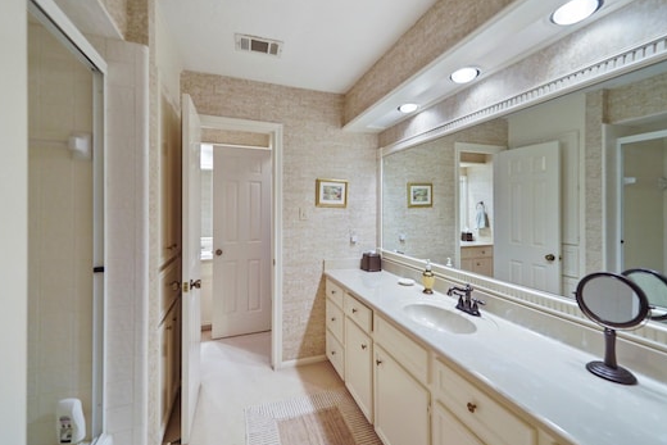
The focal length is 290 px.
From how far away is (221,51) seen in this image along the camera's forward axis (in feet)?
6.12

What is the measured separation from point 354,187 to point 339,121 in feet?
2.05

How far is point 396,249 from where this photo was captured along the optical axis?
2.53 meters

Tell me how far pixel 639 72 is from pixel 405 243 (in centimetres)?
168

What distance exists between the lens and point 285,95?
94.2 inches

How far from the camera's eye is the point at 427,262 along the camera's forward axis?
2079mm

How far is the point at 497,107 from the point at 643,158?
0.65m

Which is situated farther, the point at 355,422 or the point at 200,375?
the point at 200,375

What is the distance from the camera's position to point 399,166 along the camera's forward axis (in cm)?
248

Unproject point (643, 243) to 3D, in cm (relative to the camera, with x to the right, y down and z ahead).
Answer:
(109, 7, 103)

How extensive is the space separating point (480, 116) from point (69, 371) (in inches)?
91.0

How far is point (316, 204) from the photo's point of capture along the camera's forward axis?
254cm

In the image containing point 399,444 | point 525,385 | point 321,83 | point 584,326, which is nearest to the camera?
point 525,385

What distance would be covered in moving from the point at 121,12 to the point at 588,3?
1848 millimetres

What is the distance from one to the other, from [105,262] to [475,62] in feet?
6.37

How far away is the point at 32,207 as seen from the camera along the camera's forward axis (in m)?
1.11

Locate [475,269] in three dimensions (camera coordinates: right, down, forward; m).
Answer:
(0.84, 0.27, 1.74)

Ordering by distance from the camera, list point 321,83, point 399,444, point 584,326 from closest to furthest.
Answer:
point 584,326 → point 399,444 → point 321,83

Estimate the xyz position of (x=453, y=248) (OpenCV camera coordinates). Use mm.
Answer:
(793, 157, 1927)

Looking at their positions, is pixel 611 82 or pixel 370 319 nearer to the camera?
pixel 611 82

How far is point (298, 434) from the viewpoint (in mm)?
1830

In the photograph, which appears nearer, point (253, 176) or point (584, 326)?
point (584, 326)

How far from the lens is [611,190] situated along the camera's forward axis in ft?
3.58
